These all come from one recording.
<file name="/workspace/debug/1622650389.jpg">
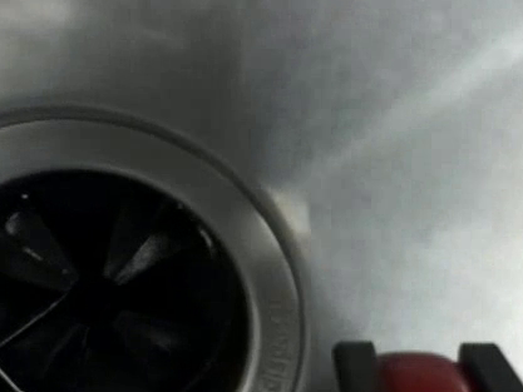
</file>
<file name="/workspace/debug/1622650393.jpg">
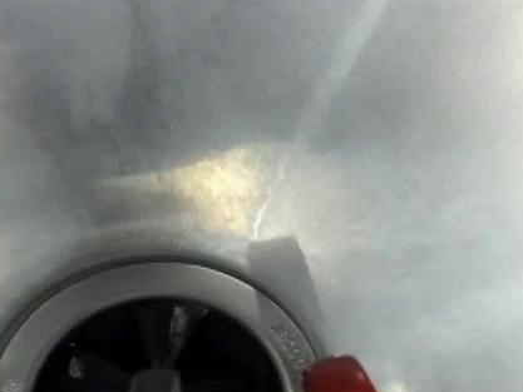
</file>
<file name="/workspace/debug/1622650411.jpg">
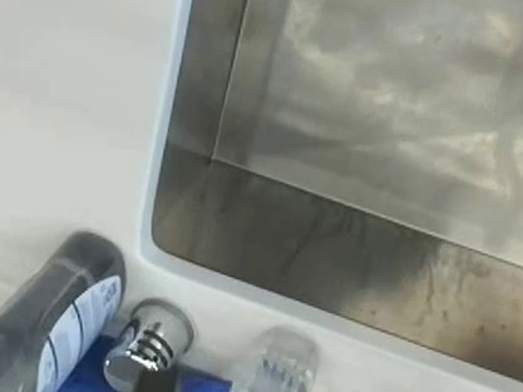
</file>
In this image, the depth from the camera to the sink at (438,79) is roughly 66.9 cm.
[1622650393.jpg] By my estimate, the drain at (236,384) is 30.5 cm from the camera.
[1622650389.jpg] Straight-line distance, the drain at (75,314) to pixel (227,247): 4.6 cm.
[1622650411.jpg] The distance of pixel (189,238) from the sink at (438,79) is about 21.2 cm.
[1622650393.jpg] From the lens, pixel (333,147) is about 28.9 cm away.
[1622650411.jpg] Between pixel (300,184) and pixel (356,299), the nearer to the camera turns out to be pixel (356,299).
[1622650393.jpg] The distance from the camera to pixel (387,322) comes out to 30.4 cm.
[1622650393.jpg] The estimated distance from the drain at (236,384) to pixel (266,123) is 8.8 cm.
